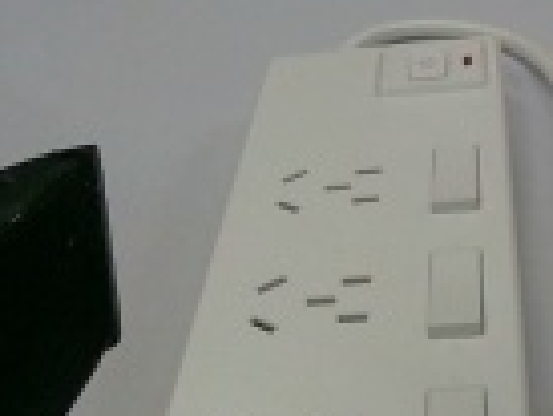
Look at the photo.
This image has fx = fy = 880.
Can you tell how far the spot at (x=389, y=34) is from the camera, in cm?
35.7cm

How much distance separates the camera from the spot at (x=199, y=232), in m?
0.303m

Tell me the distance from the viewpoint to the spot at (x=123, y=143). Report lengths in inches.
13.8in

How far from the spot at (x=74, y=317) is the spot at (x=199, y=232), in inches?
8.3in

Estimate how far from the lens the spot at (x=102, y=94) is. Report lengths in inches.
14.9in

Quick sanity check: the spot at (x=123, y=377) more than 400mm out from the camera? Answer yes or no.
no

